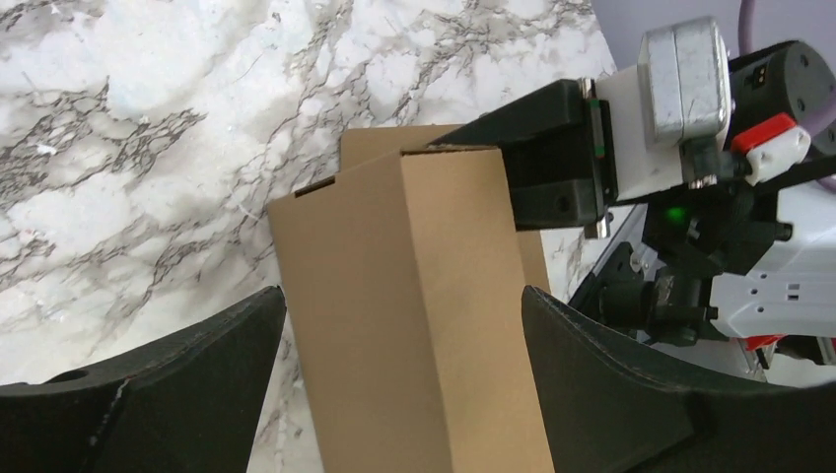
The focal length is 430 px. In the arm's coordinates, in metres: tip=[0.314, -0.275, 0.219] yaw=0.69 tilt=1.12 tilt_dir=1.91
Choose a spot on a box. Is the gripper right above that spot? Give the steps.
Box: at (407, 261)
Spot straight below the gripper: (249, 297)
Offset right in the image ≈ 0.021 m
Offset up in the image ≈ 0.015 m
Image right, in the arm's axes = (cos(yaw), sin(yaw)) = (cos(0.69), sin(0.69)) = (0.771, 0.637)
Image up, in the arm's axes = (-sin(yaw), cos(yaw)) = (-0.637, 0.771)
Move = offset right × image right + offset up × image up = 0.021 × (0.771, 0.637) + 0.015 × (-0.637, 0.771) = (0.007, 0.025) m
Goal = tip + move = (0.314, -0.275) + (0.007, 0.025) = (0.321, -0.250) m
Length of the move = √(0.007² + 0.025²) = 0.026 m
Lined up (within 0.02 m)? 0.026 ≥ 0.02, so no
